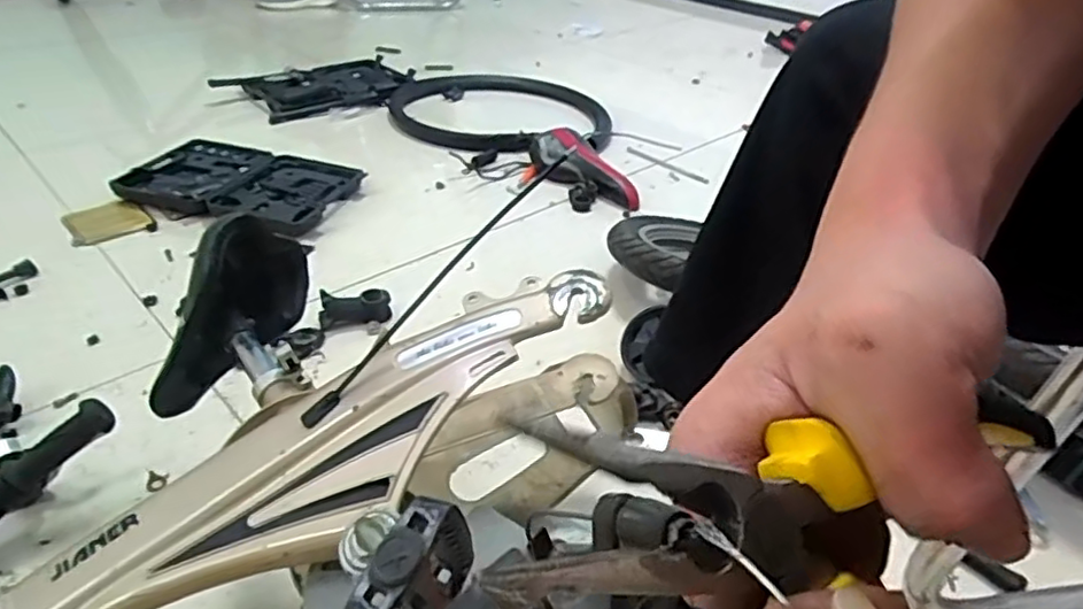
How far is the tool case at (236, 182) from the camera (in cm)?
128.8
